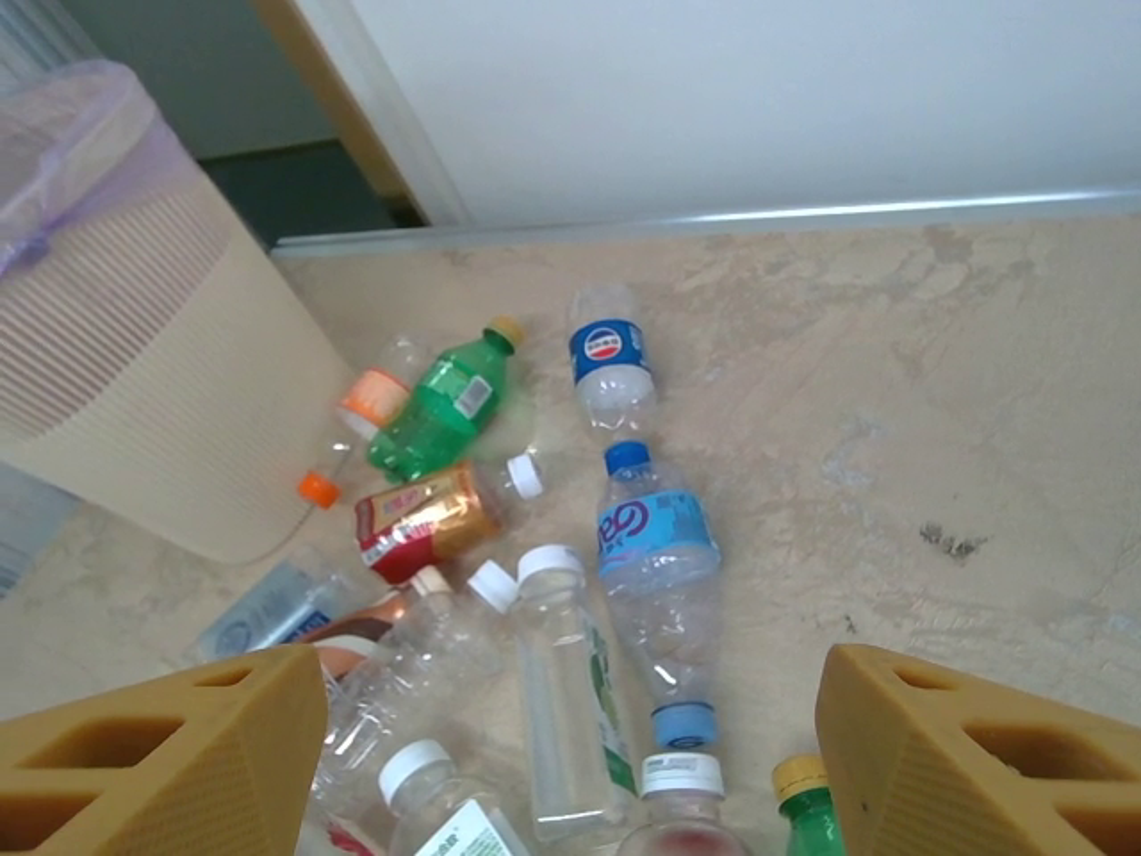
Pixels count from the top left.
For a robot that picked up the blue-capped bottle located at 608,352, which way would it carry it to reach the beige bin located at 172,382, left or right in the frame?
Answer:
left
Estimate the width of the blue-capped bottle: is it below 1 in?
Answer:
no
